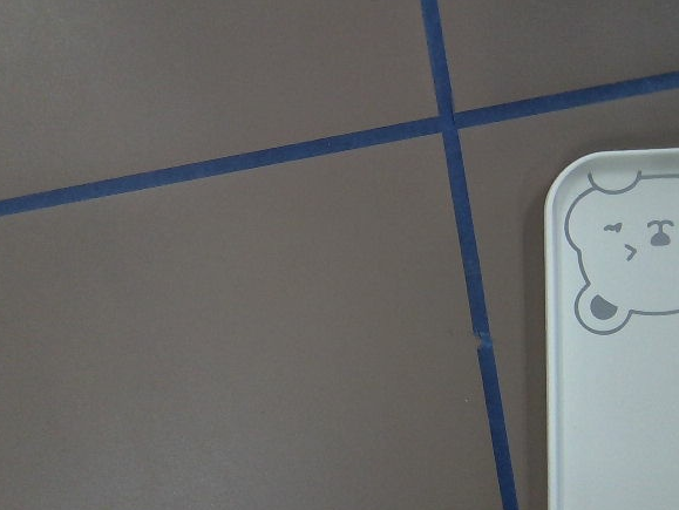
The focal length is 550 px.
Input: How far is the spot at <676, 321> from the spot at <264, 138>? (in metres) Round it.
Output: 0.28
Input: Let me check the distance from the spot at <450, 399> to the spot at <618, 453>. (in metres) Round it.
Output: 0.11
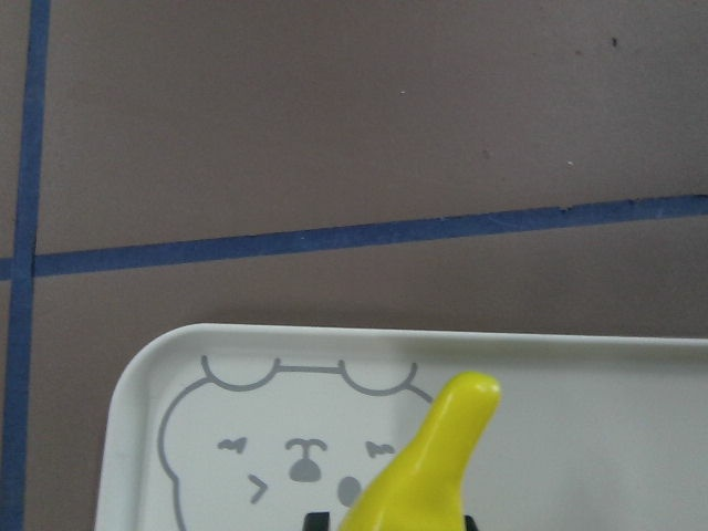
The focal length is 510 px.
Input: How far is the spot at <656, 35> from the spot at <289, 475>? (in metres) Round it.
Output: 0.26
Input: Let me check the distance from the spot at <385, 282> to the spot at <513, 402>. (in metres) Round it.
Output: 0.07
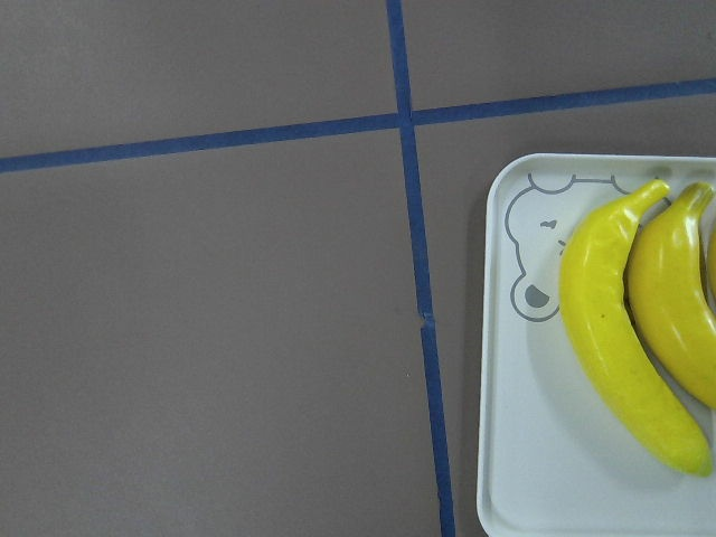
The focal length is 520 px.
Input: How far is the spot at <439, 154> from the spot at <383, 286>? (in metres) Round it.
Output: 0.10
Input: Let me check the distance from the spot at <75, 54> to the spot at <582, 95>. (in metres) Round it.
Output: 0.34
